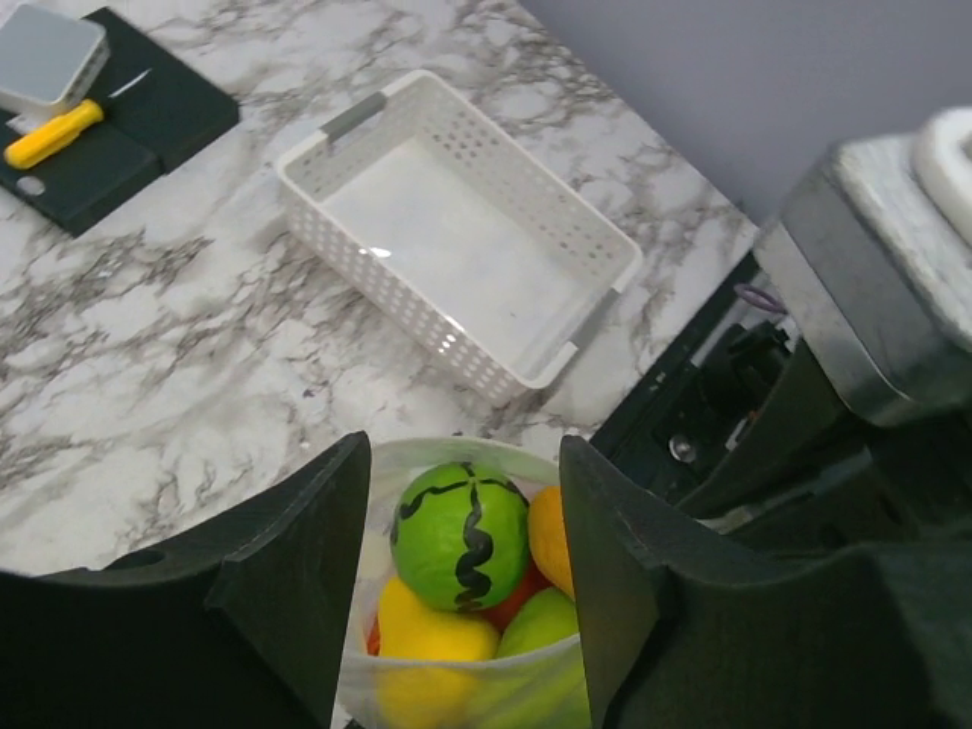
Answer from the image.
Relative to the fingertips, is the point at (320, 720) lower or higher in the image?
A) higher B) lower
B) lower
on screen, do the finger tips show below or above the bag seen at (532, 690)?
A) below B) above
B) above
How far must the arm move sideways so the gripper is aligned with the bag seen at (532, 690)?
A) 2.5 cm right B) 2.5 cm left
A) 2.5 cm right
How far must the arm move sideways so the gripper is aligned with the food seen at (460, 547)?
0.8 cm left
